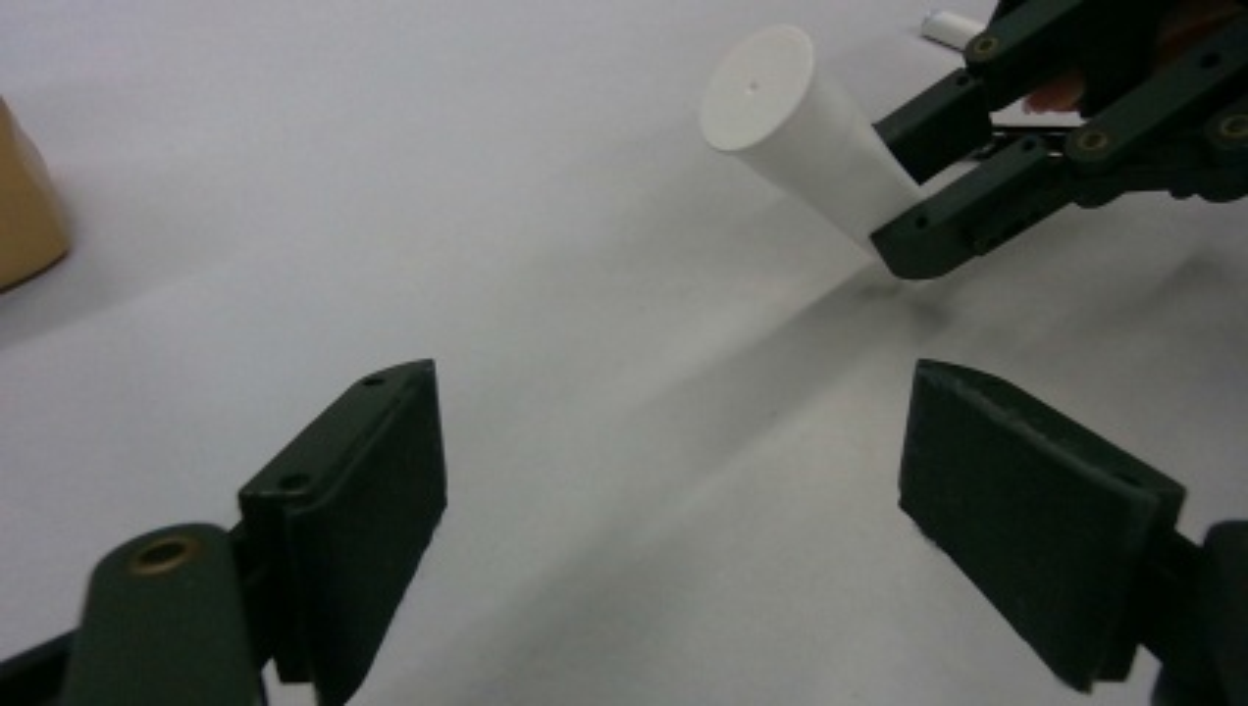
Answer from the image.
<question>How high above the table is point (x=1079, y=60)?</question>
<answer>7.0 cm.</answer>
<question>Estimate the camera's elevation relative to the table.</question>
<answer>14.1 cm.</answer>
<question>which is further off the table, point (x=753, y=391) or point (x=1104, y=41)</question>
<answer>Point (x=1104, y=41).</answer>
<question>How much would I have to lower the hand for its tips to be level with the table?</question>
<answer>4.9 cm.</answer>
